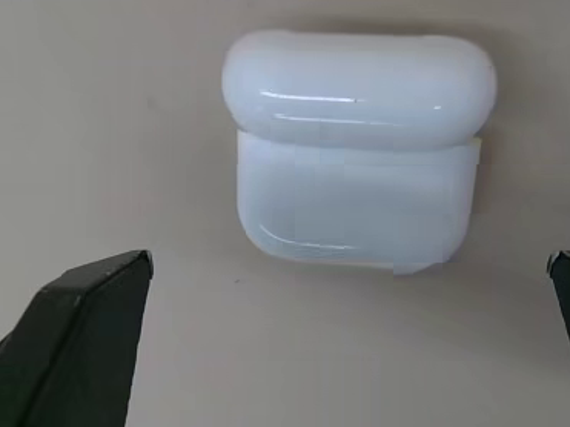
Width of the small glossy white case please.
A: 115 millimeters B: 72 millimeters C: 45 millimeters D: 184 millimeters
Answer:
C
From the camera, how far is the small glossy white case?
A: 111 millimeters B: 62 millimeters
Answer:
A
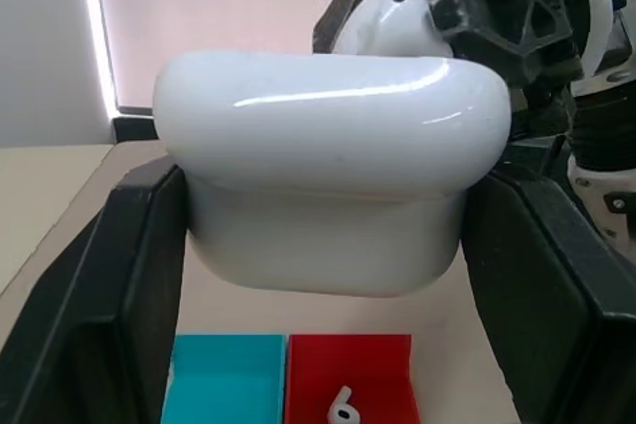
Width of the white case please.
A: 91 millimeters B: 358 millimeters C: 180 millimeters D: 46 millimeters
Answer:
D
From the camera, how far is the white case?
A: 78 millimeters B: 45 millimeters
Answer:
A
